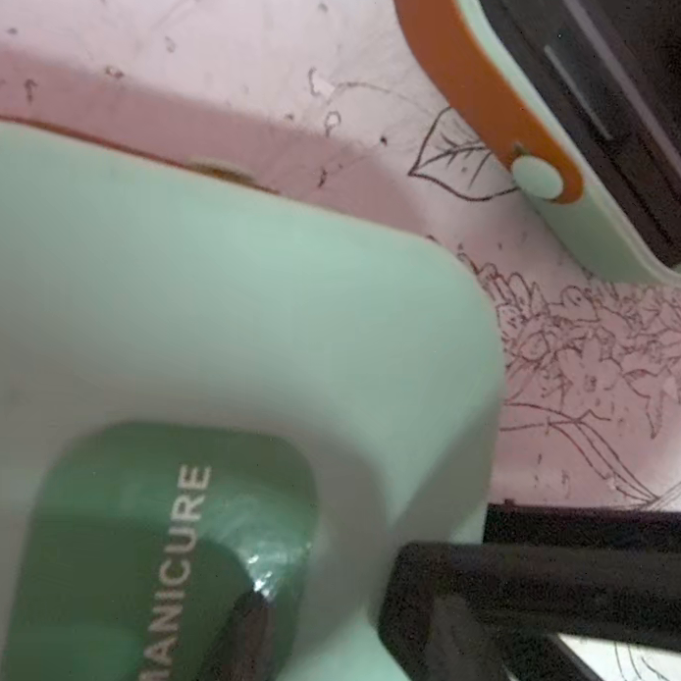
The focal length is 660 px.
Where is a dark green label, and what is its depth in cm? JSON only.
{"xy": [76, 579], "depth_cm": 8.4}
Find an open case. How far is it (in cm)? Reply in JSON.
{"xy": [628, 20], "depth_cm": 14.9}
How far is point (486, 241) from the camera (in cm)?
14.5
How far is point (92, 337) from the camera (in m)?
0.083
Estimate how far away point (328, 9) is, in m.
0.125
